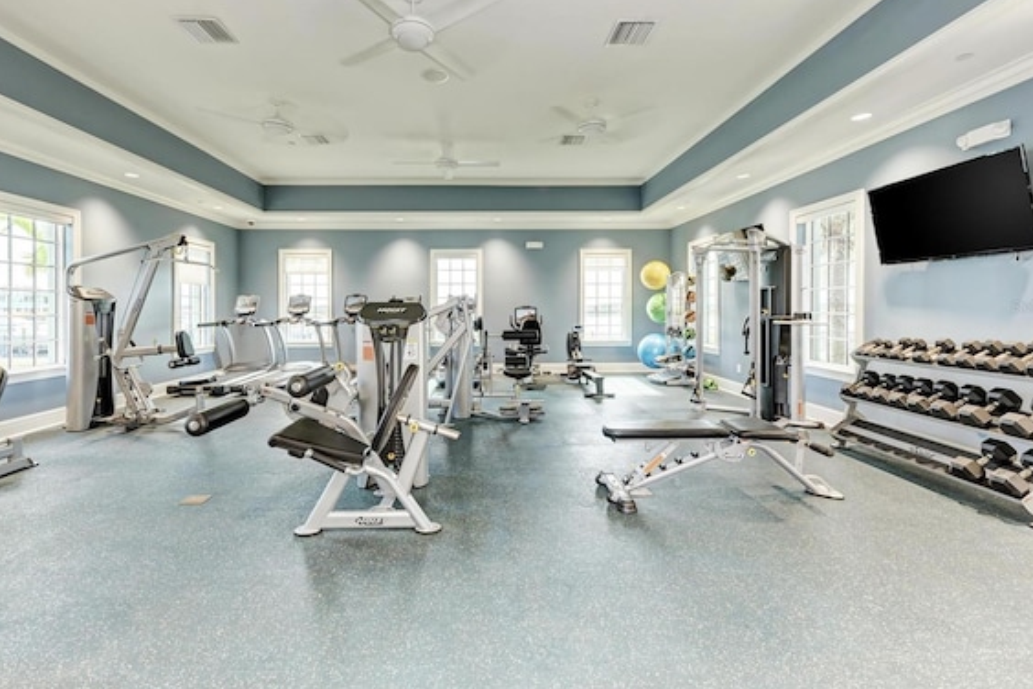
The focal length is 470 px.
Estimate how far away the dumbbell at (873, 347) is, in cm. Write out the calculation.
Edge pixels: (856, 348), (891, 347)
True size ≈ 27.3 cm
Size in the image = sqrt((891 - 856)^2 + (348 - 347)^2) = 35 px
Distance = focal length * true size / size in the image = 470 * 27.3 / 35 = 366.6 cm
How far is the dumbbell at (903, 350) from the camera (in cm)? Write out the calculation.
Edge pixels: (886, 349), (927, 349)
True size ≈ 29.7 cm
Size in the image = 927 - 886 = 41 px
Distance = focal length * true size / size in the image = 470 * 29.7 / 41 = 340.5 cm
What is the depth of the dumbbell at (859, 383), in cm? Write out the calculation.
Edge pixels: (848, 396), (877, 372)
True size ≈ 29.2 cm
Size in the image = sqrt((877 - 848)^2 + (396 - 372)^2) = 38 px
Distance = focal length * true size / size in the image = 470 * 29.2 / 38 = 361.2 cm
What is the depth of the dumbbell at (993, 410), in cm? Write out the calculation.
Edge pixels: (961, 406), (1019, 409)
True size ≈ 34.2 cm
Size in the image = sqrt((1019 - 961)^2 + (409 - 406)^2) = 58 px
Distance = focal length * true size / size in the image = 470 * 34.2 / 58 = 277.1 cm
